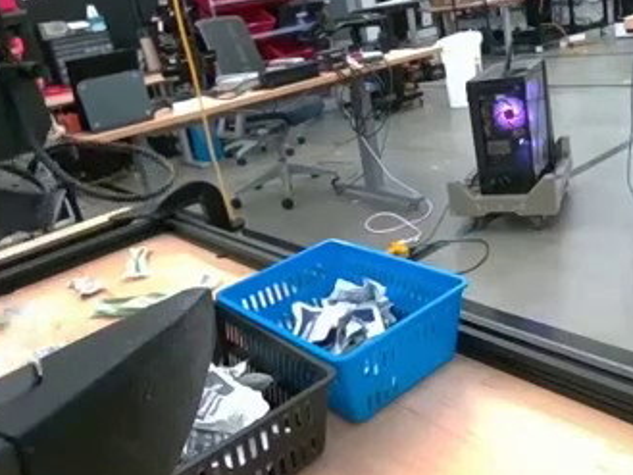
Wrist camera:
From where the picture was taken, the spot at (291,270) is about 50 centimeters away.
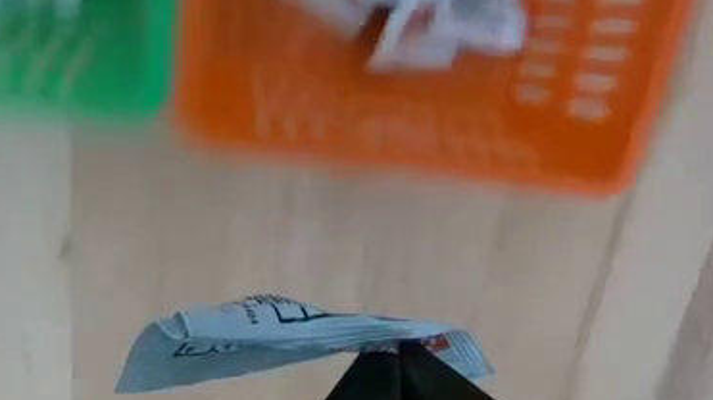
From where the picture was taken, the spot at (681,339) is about 25 centimeters away.
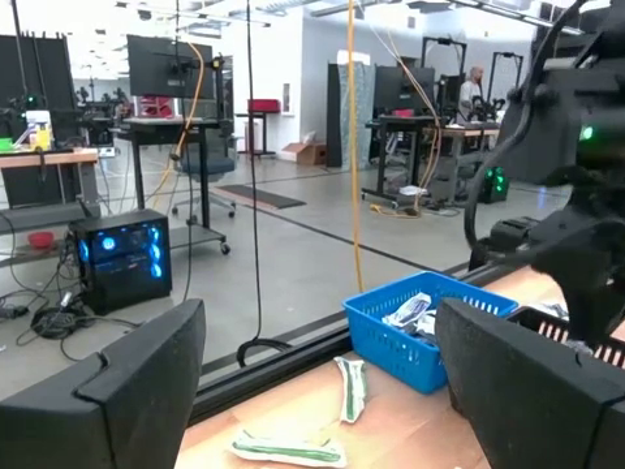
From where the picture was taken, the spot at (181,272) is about 259 centimeters away.
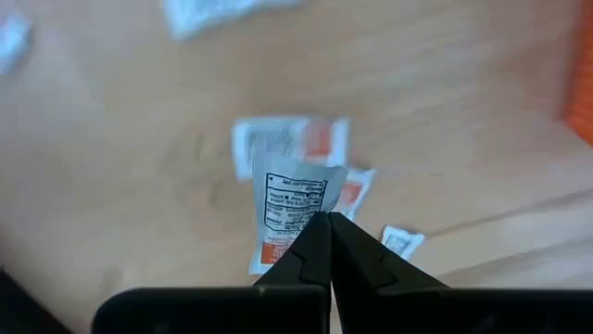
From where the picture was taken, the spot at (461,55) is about 15 centimeters away.
